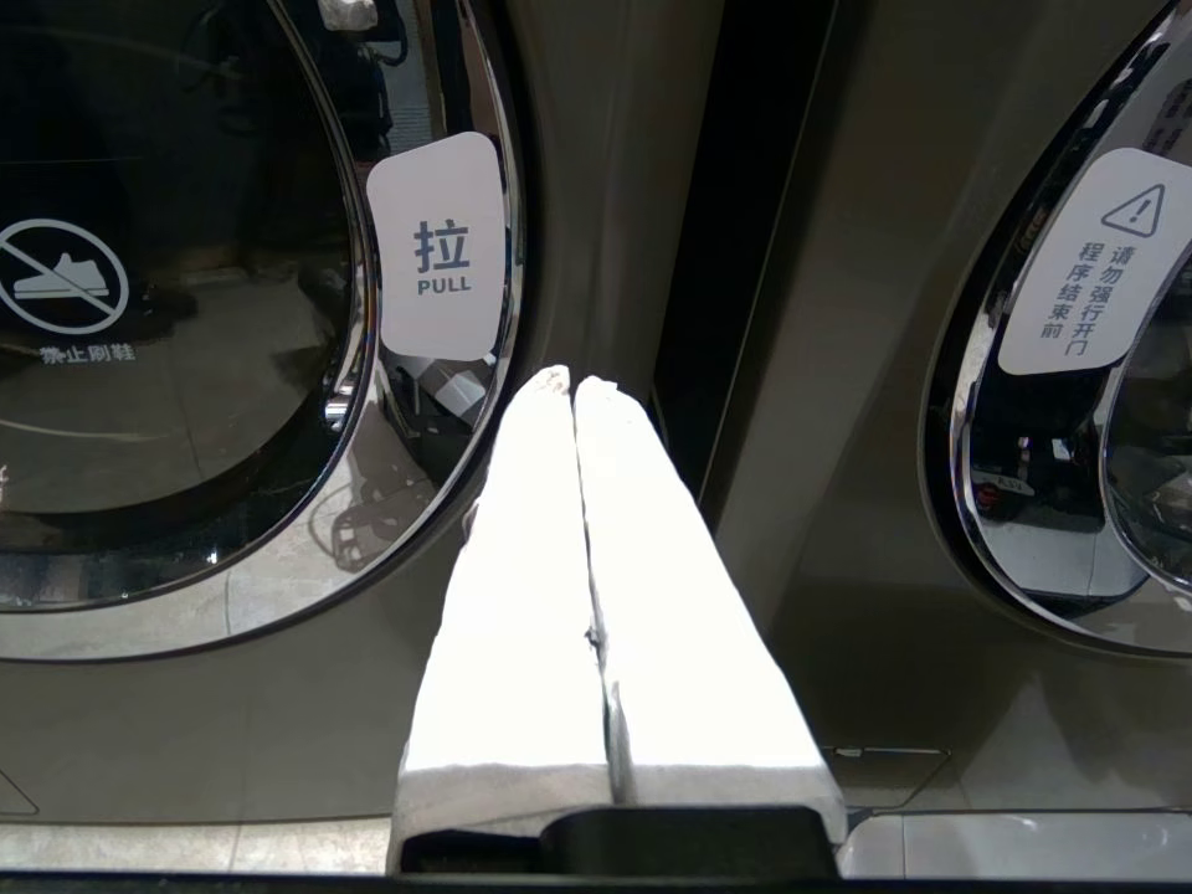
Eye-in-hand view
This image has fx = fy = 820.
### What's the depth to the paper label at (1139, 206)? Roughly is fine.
Around 31 centimeters

